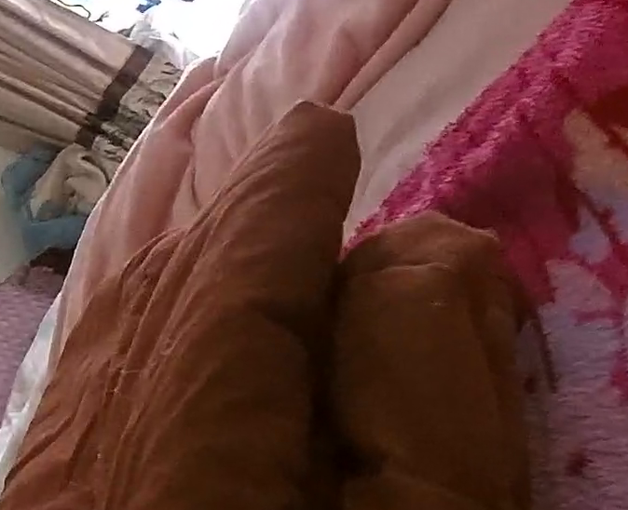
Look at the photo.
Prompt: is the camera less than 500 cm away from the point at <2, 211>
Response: Yes

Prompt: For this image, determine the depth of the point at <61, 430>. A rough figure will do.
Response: 18 cm

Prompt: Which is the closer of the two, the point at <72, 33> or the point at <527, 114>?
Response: The point at <527, 114>

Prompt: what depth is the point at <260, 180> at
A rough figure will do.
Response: 15 cm

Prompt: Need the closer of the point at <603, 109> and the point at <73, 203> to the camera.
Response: The point at <603, 109>

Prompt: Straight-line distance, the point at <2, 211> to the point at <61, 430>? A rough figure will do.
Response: 281 cm

